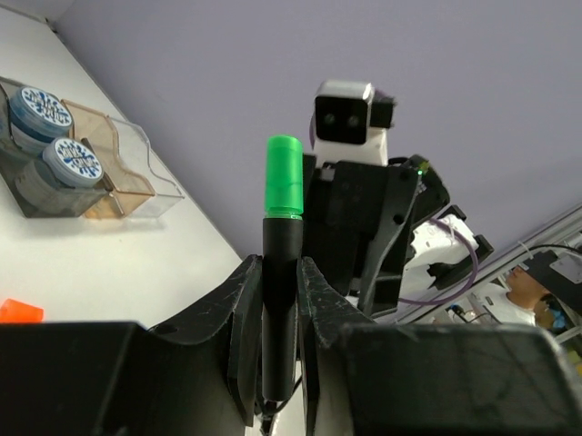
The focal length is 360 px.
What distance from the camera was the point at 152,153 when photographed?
2.460 ft

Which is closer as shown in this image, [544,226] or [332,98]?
[332,98]

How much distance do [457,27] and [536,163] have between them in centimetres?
32.2

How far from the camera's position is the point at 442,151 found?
2.457 ft

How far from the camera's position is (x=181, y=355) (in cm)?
4.7

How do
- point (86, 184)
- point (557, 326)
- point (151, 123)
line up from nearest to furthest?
point (86, 184), point (151, 123), point (557, 326)

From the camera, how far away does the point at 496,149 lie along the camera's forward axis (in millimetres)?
735

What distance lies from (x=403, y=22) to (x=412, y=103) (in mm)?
155

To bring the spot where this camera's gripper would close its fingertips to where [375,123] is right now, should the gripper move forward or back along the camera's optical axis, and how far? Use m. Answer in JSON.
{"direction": "forward", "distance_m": 0.118}

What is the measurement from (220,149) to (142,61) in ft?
0.832

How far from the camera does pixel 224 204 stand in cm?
83.7

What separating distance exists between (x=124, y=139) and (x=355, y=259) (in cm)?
49.2

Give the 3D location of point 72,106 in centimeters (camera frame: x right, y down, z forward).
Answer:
(-31.0, -16.3, 49.3)

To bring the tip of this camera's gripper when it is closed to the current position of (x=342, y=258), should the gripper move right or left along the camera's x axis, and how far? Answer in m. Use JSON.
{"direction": "right", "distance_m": 0.039}

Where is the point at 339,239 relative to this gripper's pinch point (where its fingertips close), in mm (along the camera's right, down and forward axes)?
(37, -5, 93)

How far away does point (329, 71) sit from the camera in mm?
735

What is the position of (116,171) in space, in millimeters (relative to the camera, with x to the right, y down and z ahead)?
(-262, -77, 525)

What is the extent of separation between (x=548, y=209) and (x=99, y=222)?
2.815 feet

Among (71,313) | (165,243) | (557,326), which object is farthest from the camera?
(557,326)

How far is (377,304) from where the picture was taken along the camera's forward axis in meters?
0.235

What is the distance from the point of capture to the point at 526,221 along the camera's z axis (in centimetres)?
76.6

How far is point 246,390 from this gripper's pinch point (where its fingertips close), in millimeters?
65

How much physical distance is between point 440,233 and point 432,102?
374 millimetres

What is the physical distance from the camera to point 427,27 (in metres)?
0.692

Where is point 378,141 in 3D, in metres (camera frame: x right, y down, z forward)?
(0.065, -0.063, 0.272)
